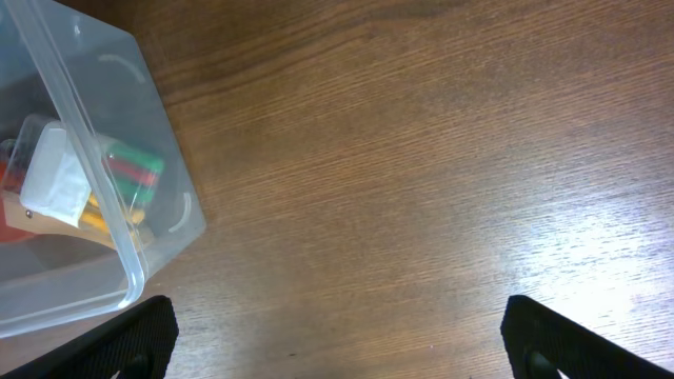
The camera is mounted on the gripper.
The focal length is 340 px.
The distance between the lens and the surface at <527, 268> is 25.3 centimeters.
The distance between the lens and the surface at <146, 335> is 8.3 centimeters.
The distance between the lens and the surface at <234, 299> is 29.6 centimeters.
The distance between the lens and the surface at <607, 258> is 24.3 centimeters.
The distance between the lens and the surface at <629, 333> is 25.3 centimeters.
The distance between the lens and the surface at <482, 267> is 25.8 centimeters.
